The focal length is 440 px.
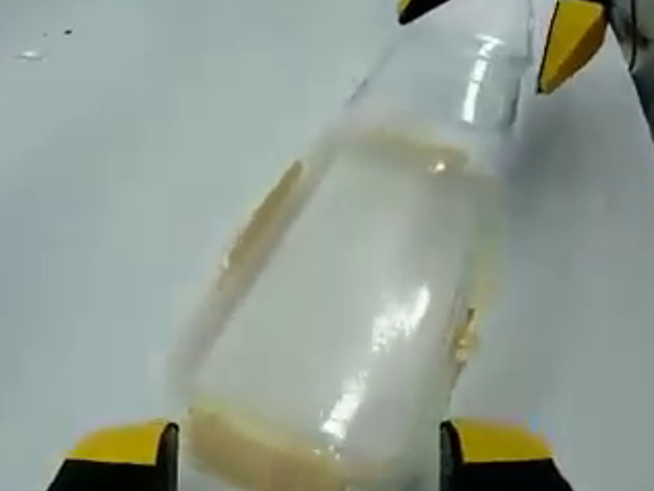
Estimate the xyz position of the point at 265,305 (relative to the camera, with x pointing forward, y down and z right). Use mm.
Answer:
(192, 27, -27)

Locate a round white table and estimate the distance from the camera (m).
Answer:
(27, 195), 0.233 m

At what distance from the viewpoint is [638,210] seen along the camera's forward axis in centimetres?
23.3

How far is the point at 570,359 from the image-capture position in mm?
175

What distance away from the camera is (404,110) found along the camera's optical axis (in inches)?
11.18

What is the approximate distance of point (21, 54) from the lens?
364 mm

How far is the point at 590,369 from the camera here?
0.171 metres

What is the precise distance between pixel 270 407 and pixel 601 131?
0.306 m

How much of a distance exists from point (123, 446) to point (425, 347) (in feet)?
0.422

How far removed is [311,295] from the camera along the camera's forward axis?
196 millimetres

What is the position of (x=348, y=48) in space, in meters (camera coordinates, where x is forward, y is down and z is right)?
(0.340, -0.164, 0.018)

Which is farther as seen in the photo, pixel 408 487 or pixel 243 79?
pixel 243 79

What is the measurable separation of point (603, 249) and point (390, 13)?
1.026 feet

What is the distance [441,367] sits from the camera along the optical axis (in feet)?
0.574

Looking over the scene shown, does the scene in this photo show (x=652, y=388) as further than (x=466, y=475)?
Yes

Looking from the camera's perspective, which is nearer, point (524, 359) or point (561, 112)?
point (524, 359)

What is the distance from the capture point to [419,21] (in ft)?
1.259

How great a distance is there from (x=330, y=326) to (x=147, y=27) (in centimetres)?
36.4
